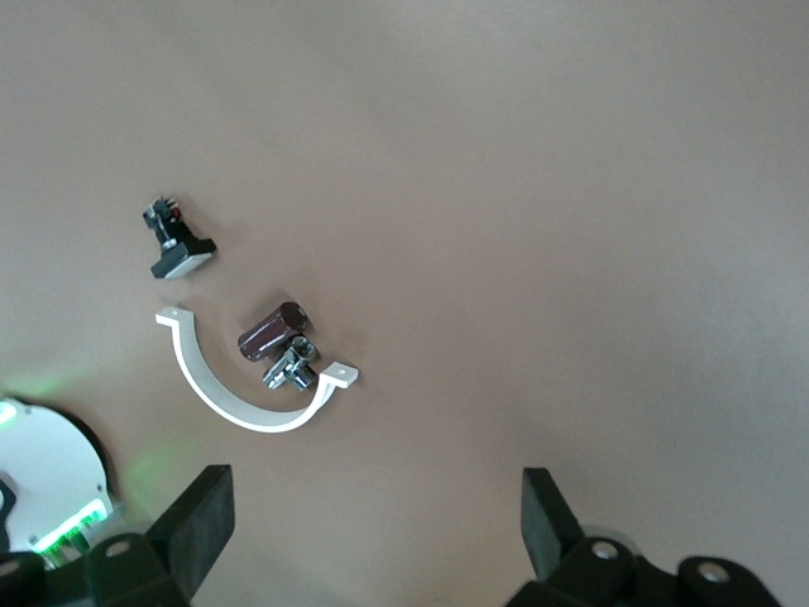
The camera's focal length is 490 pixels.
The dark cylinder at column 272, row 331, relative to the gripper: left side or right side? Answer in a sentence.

The dark cylinder at column 272, row 331 is positioned to the gripper's left.

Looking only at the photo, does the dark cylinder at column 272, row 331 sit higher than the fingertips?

Yes.

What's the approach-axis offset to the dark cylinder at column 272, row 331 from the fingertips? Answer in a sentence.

The axial distance from the jaws to the dark cylinder at column 272, row 331 is 25.2 centimeters.

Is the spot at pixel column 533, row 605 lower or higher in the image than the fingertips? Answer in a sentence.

The spot at pixel column 533, row 605 is lower in the image.

